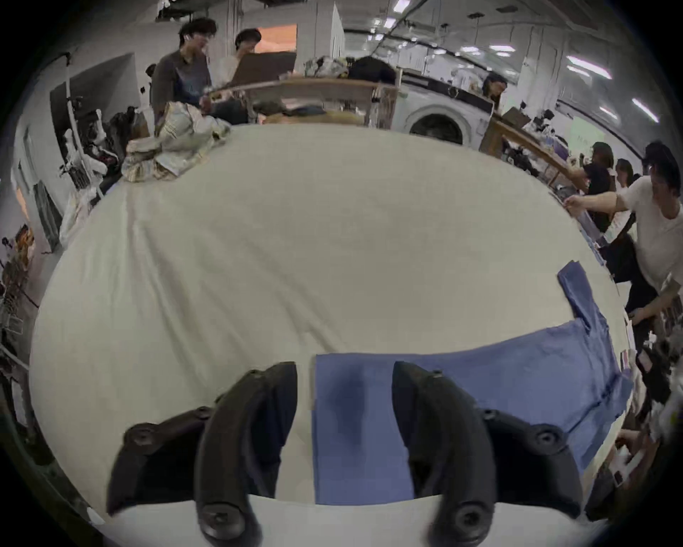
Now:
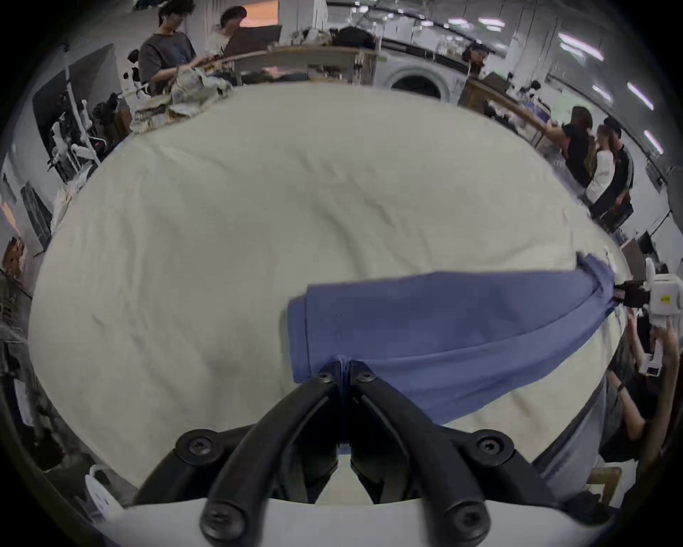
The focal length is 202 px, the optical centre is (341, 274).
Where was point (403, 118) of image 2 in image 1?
[440, 201]
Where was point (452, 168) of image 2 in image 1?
[501, 311]
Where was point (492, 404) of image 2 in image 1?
out of view
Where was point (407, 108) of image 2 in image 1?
[441, 177]
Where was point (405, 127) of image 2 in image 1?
[445, 225]
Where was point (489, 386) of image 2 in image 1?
out of view
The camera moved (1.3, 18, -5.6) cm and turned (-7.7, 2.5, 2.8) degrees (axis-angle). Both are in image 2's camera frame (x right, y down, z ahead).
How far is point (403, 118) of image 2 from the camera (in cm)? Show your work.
Match in image 1: (440, 201)
Lens distortion: too large to triangulate
Depth by eye ~ 36.3 cm
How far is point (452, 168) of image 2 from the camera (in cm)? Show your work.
Match in image 1: (501, 311)
Lens distortion: too large to triangulate
Depth by eye ~ 26.7 cm
